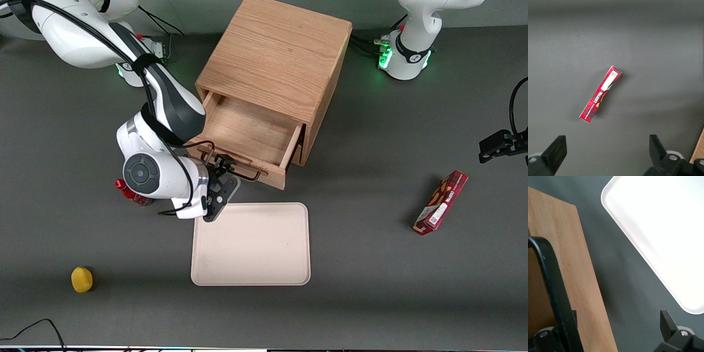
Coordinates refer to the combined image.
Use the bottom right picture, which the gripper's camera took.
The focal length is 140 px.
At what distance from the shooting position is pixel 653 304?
358 mm

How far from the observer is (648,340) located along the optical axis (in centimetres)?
37.8

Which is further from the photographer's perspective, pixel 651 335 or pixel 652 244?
pixel 651 335

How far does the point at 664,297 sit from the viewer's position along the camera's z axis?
13.53 inches

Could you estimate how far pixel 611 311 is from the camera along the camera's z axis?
0.416m

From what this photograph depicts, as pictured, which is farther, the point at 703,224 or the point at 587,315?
the point at 703,224

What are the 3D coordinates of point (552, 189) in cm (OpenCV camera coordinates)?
(-19.5, -22.8, 44.4)

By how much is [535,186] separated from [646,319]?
1.753 feet

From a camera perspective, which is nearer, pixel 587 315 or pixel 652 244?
pixel 587 315

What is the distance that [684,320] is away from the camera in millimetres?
331

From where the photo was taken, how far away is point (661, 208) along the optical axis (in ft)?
1.046

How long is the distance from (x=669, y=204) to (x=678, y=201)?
0.060 feet

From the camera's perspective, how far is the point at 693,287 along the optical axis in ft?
1.024

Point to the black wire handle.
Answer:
[551, 286]

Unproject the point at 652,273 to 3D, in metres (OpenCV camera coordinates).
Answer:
(0.092, 0.023, 0.349)

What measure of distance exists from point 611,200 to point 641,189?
83 millimetres

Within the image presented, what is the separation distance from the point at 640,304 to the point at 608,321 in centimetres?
17.7

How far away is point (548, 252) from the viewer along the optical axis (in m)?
0.109
